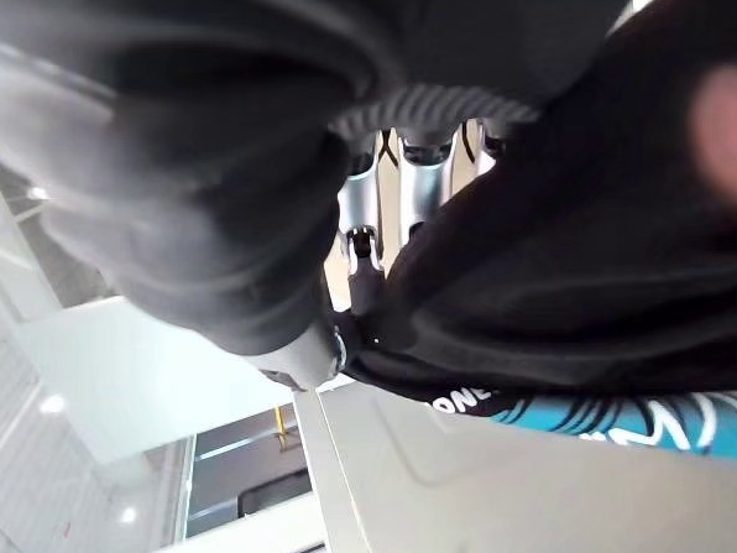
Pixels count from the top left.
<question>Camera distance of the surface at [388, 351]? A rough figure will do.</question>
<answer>13 centimeters.</answer>
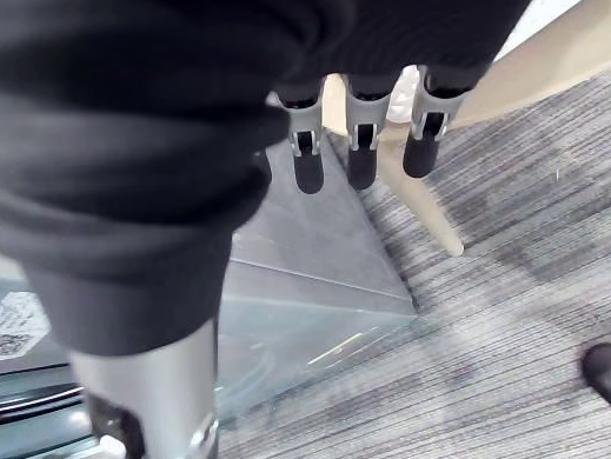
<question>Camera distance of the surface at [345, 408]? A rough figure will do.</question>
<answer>60 centimeters.</answer>
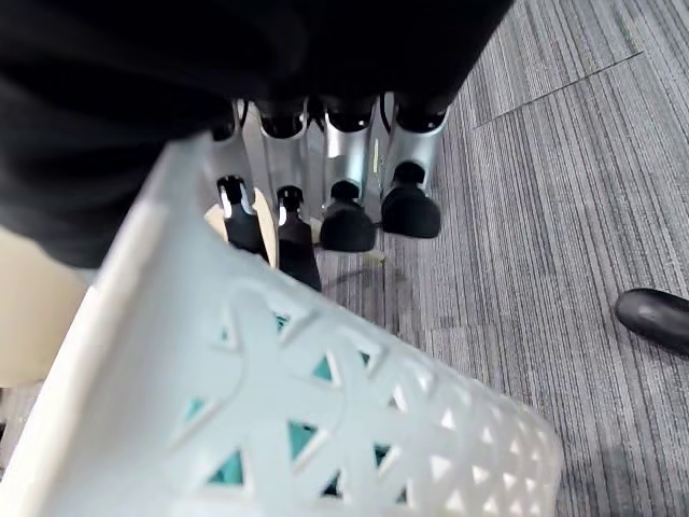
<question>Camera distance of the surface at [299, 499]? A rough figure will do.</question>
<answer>9 centimeters.</answer>
